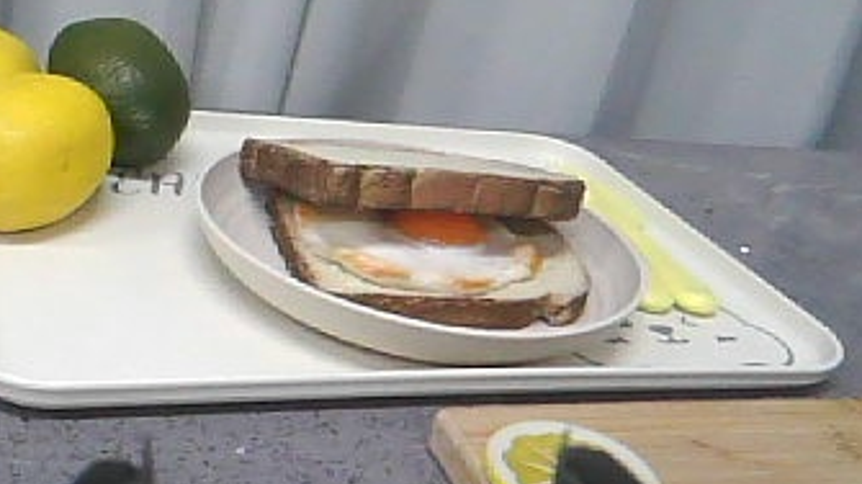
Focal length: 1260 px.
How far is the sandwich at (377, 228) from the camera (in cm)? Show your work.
Real size ≈ 13.8 cm
Edge pixels: (268, 214), (574, 255)
Apparent size = sqrt((574 - 268)^2 + (255 - 214)^2) = 309 px
Depth = focal length * real size / apparent size = 1260 * 13.8 / 309 = 56.3 cm
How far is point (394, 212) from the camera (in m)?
0.534
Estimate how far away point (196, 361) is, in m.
0.460
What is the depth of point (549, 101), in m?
0.838
